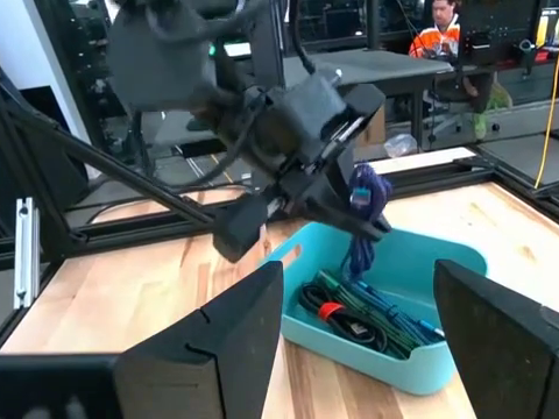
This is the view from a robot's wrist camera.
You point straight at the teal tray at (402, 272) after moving 7.2 centimeters to the right and 16.1 centimeters down.
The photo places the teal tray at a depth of 42.5 centimeters.
